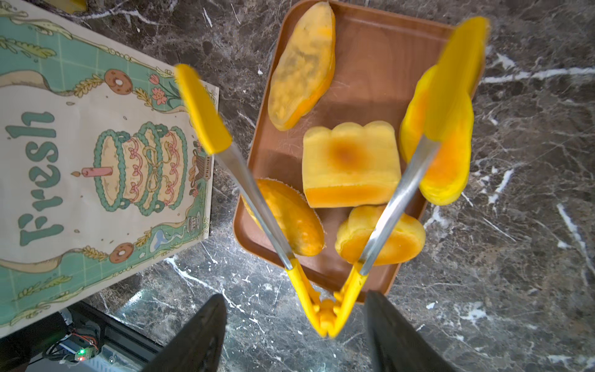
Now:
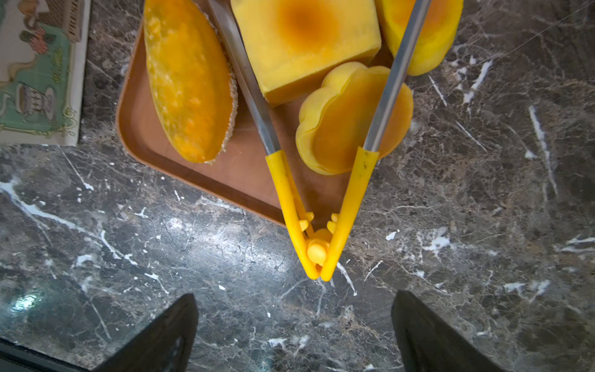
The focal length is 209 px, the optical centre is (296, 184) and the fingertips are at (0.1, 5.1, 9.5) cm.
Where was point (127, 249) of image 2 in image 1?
[238, 301]
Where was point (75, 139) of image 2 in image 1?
[207, 234]
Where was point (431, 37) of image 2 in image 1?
[444, 188]
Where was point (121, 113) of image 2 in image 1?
[235, 220]
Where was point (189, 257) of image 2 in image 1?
[277, 310]
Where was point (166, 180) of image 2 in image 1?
[261, 259]
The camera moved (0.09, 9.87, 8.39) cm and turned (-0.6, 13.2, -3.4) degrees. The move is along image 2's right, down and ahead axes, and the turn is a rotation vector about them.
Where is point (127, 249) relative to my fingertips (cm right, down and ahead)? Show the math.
In image 1: (238, 301)
Lens distortion: small, but non-square pixels can throw off triangulation
Depth by eye ≈ 21.6 cm
Right of the camera ≈ -17.6 cm
Down from the camera ≈ 6.2 cm
Offset = (right, down, depth) - fingertips = (-17.6, 6.2, 21.6) - (0.1, 5.1, 9.5) = (-17.7, 1.1, 12.1) cm
Between the fingers? no
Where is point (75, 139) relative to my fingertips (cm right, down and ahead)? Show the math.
In image 1: (207, 234)
Lens distortion: small, but non-square pixels can throw off triangulation
Depth by eye ≈ 20.0 cm
Right of the camera ≈ -21.3 cm
Down from the camera ≈ -4.1 cm
Offset = (right, down, depth) - fingertips = (-21.3, -4.1, 20.0) - (0.1, 5.1, 9.5) = (-21.4, -9.2, 10.5) cm
Between the fingers? no
